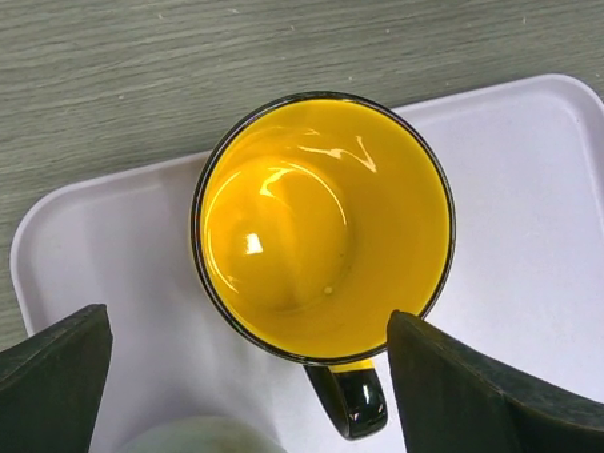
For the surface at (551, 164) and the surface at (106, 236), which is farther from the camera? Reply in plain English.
The surface at (551, 164), it's more distant.
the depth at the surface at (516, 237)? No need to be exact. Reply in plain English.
Estimated at 11 inches.
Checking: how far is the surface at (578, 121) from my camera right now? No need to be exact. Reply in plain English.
Close to 12 inches.
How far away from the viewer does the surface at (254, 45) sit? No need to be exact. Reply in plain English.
Somewhere near 10 inches.
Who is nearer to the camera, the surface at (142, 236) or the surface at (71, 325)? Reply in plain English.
The surface at (71, 325) is nearer.
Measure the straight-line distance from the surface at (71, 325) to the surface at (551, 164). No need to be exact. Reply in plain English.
It comes to 10 inches.
